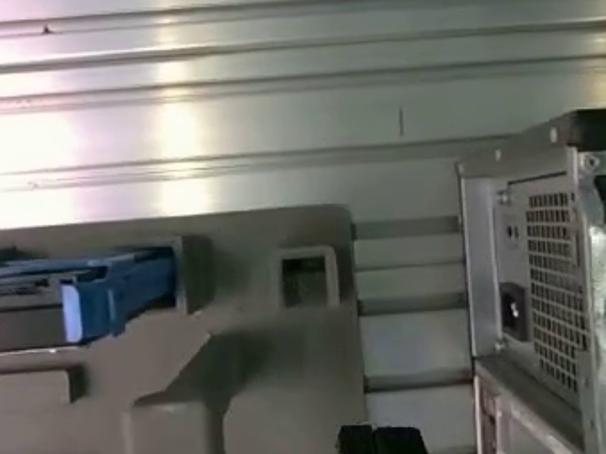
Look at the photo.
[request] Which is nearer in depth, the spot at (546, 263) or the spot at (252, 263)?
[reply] spot at (546, 263)
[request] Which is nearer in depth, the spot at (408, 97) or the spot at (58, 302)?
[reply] spot at (58, 302)
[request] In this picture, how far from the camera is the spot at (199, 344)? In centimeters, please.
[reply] 36.3
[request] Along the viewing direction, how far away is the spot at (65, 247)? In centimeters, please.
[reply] 36.4
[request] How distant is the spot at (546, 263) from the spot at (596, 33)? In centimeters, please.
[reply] 15.7
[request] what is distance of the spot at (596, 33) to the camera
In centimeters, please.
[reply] 36.7
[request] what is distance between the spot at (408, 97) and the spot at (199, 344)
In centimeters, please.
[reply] 16.6
